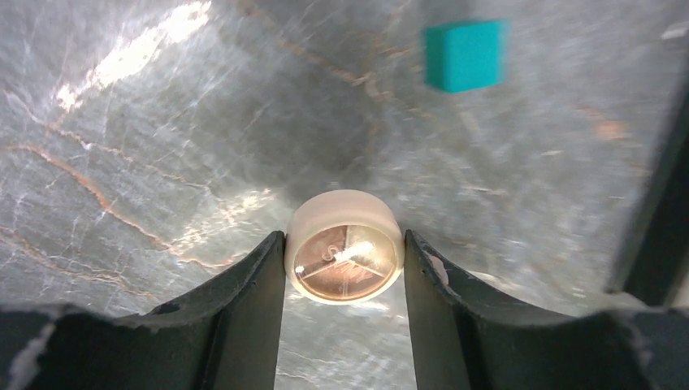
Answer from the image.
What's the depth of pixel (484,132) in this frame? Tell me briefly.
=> Pixel (484,132) sits about 18.6 centimeters away.
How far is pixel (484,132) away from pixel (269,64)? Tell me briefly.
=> Approximately 11.5 centimeters.
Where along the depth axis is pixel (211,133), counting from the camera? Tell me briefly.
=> I'd say 15.5 centimeters.
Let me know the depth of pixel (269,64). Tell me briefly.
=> I'd say 14.8 centimeters.
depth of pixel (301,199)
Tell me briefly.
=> Estimated at 17.9 centimeters.
